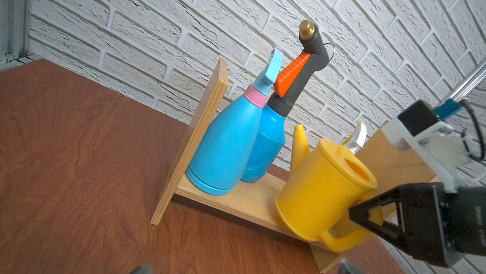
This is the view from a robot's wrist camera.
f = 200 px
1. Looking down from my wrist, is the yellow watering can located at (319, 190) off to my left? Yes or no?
No.
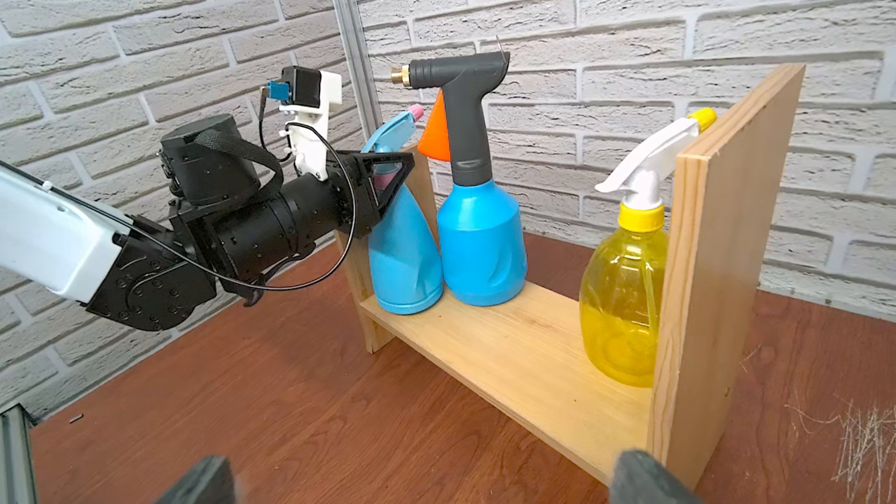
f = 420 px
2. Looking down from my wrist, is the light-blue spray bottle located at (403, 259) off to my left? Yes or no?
Yes.
